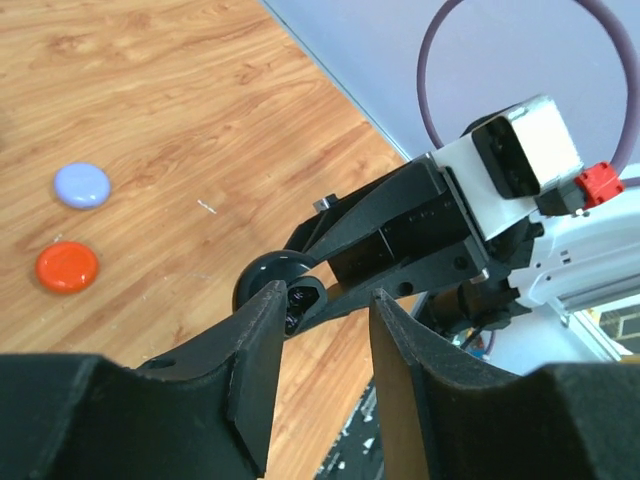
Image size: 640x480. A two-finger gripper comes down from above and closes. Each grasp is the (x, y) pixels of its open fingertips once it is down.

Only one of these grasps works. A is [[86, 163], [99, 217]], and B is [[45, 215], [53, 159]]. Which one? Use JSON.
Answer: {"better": "A", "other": "slips"}

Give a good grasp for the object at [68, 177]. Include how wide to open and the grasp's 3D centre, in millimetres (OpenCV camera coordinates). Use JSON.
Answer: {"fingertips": [[41, 186], [121, 194]], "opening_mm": 71, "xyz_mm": [-250, -54, 399]}

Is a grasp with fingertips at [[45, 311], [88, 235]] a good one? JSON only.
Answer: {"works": true}

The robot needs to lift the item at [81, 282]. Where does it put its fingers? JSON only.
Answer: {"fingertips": [[21, 272], [109, 270]]}

